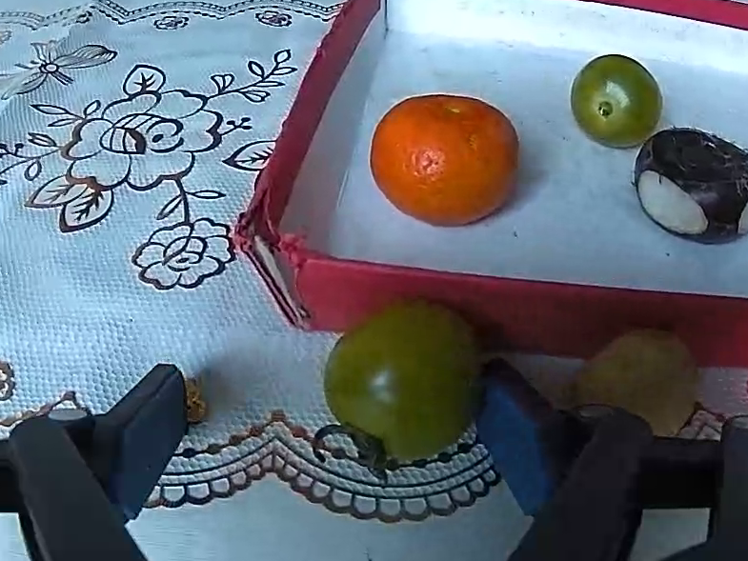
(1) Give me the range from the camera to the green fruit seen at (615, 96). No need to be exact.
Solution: Around 23 centimetres
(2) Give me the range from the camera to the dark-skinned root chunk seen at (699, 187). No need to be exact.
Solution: Around 19 centimetres
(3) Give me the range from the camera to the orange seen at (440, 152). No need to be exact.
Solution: Around 20 centimetres
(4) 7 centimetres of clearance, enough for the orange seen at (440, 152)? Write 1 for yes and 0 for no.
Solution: 1
